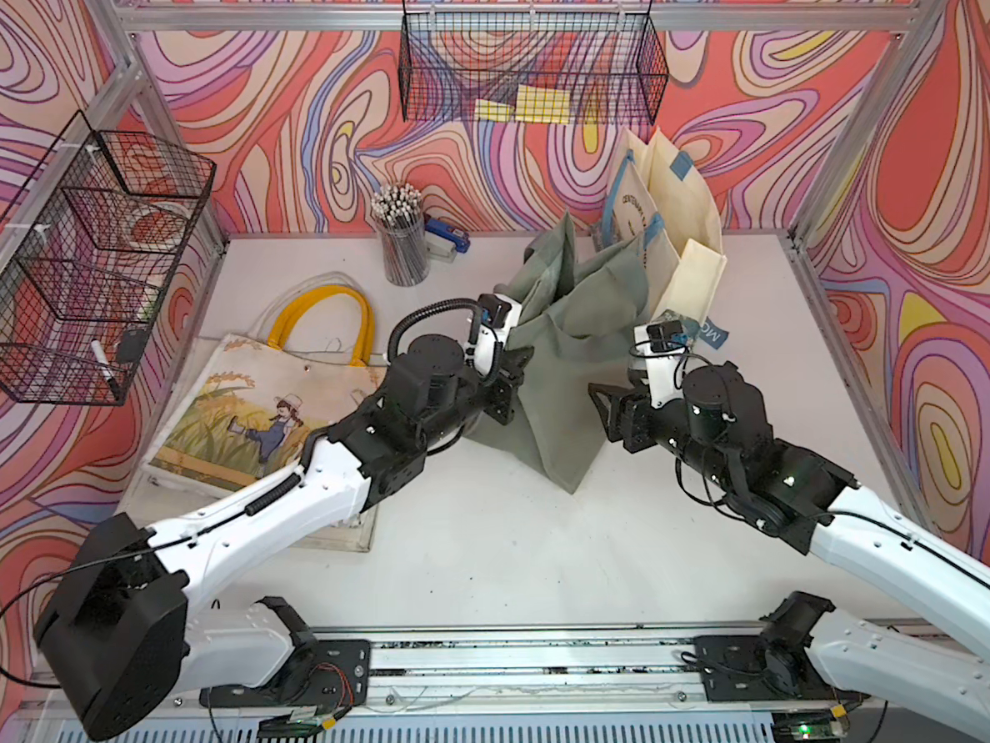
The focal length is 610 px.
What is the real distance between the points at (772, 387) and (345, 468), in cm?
76.5
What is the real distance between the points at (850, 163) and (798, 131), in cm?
11.8
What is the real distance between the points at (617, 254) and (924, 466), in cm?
61.2
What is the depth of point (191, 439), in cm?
90.2
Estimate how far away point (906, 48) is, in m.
0.940
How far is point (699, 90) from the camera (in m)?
1.026
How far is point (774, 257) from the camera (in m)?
1.224
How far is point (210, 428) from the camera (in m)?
0.916
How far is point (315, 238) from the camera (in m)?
1.262
